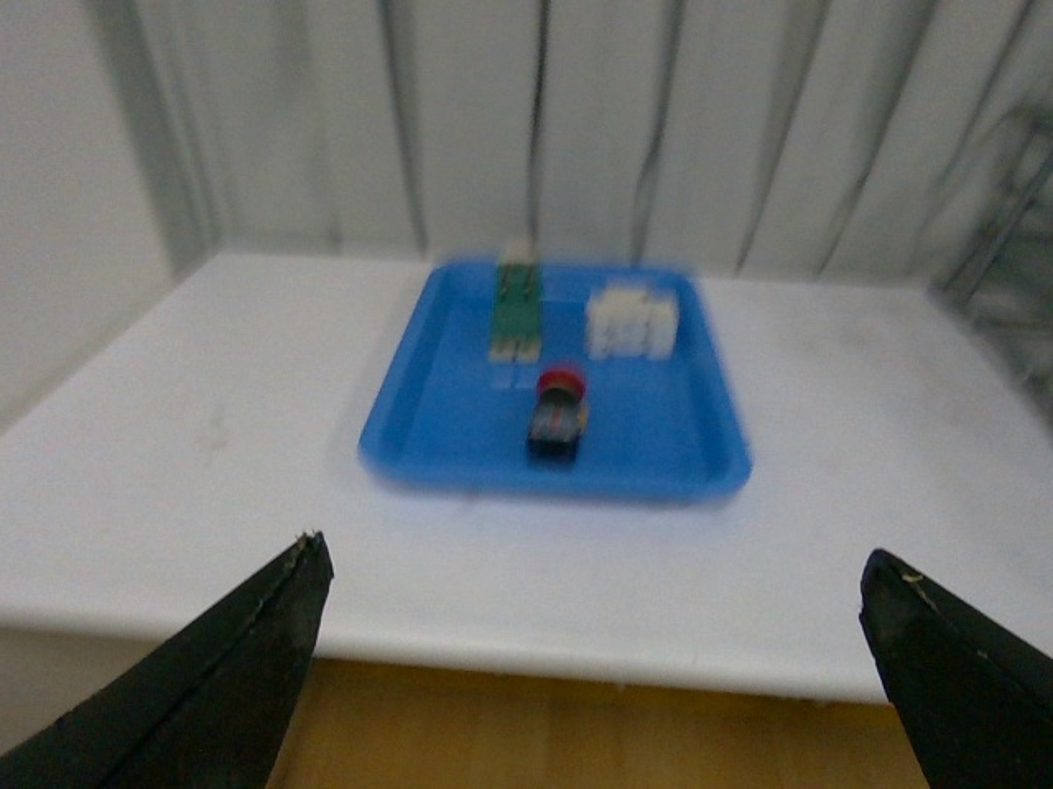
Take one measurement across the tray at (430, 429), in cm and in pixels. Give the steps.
Physical span ≈ 25.7 cm
Edge pixels: (389, 372), (729, 388)
Apparent span = √((729 − 389)² + (388 − 372)²) = 340 px
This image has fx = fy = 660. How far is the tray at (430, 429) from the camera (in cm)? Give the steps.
Distance = focal length × physical span ÷ apparent span = 660 × 25.7 ÷ 340 = 49.9 cm
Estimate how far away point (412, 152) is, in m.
0.63
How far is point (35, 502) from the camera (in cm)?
43.8
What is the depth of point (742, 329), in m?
0.61
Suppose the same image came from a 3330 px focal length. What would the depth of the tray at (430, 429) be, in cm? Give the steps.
Distance = focal length × physical span ÷ apparent span = 3330 × 25.7 ÷ 340 = 251.7 cm
